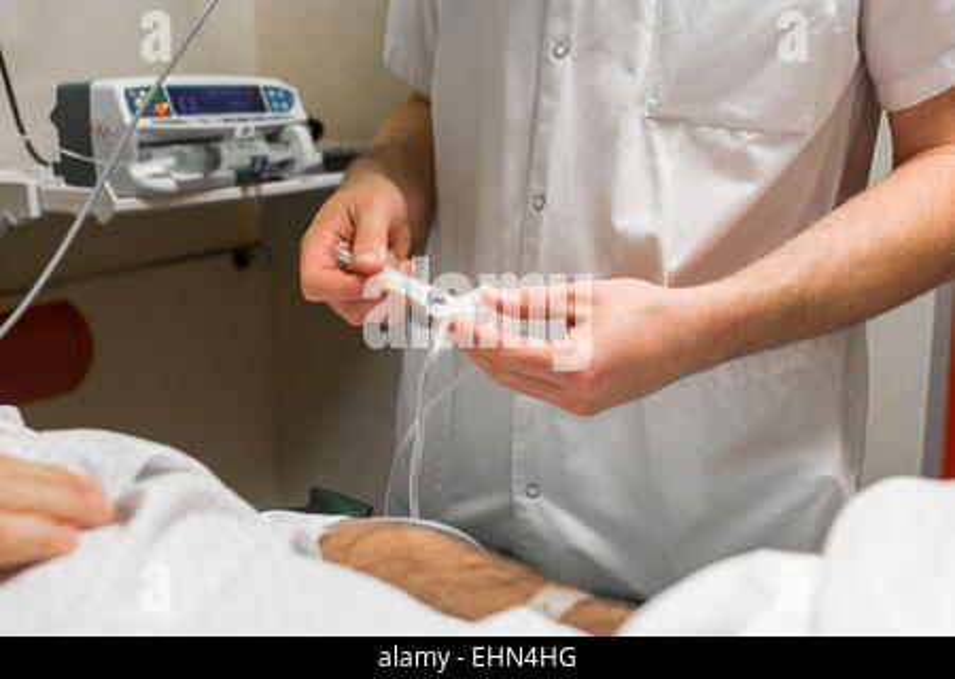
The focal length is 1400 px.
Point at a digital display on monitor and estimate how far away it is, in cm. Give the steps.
Position in the image: (215, 98)
Endpoints: (170, 98), (264, 100)
Size in the image = √((264 − 170)² + (100 − 98)²) = 94 px
Actual size ≈ 12.0 cm
Depth = focal length × actual size / size in the image = 1400 × 12.0 / 94 = 178.7 cm
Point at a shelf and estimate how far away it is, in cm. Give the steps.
Position in the image: (175, 202)
Endpoints: (41, 206), (340, 183)
Size in the image = √((340 − 41)² + (206 − 183)²) = 300 px
Actual size ≈ 36.5 cm
Depth = focal length × actual size / size in the image = 1400 × 36.5 / 300 = 170.3 cm
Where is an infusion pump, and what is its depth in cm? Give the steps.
Position in the image: (183, 132)
Endpoints: (60, 132), (310, 134)
Size in the image = √((310 − 60)² + (134 − 132)²) = 250 px
Actual size ≈ 31.6 cm
Depth = focal length × actual size / size in the image = 1400 × 31.6 / 250 = 177.0 cm
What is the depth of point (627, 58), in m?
1.440
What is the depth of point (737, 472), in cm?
146.9
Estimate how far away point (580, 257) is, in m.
1.469
